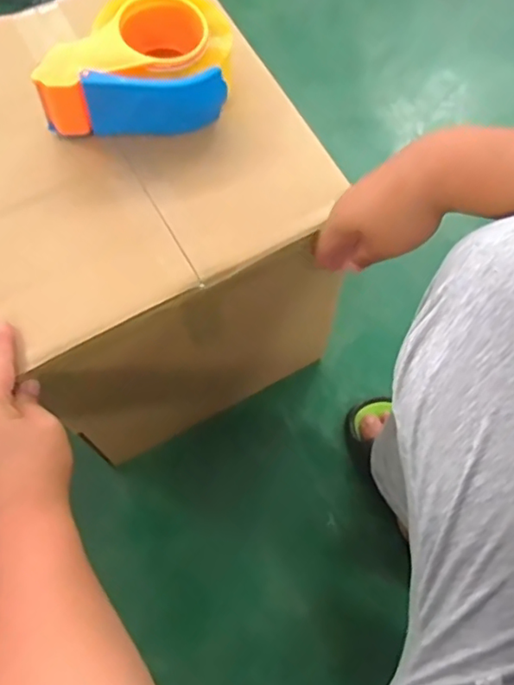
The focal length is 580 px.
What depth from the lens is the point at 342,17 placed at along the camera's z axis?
1.09 metres

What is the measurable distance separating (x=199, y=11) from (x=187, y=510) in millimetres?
563

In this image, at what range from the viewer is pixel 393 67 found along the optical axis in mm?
1044

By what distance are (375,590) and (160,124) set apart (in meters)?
0.58

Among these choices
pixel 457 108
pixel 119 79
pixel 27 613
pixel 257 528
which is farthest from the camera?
pixel 457 108

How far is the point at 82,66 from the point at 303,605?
0.63 m

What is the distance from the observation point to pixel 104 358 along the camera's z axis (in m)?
0.51

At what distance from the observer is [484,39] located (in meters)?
1.03

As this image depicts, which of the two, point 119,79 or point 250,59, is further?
point 250,59

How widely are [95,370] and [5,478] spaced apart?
0.15 metres

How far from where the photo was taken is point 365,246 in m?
0.46

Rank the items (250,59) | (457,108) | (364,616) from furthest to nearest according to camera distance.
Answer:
(457,108) → (364,616) → (250,59)

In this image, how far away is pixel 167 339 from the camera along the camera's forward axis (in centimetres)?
53.6

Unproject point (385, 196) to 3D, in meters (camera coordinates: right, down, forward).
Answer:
(0.094, -0.106, 0.428)

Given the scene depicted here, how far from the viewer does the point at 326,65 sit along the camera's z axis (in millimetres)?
1052

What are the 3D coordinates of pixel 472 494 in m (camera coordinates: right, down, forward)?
(0.134, 0.095, 0.351)

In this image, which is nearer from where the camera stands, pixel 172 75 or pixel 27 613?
pixel 27 613

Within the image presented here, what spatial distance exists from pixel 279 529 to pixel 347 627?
14.6 cm

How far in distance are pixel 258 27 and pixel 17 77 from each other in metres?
0.63

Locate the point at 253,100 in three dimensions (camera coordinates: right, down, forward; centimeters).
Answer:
(-0.3, -22.7, 56.4)

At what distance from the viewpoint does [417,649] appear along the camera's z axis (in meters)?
0.41

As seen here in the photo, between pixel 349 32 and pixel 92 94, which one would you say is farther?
pixel 349 32

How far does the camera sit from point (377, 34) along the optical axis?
1.07 meters
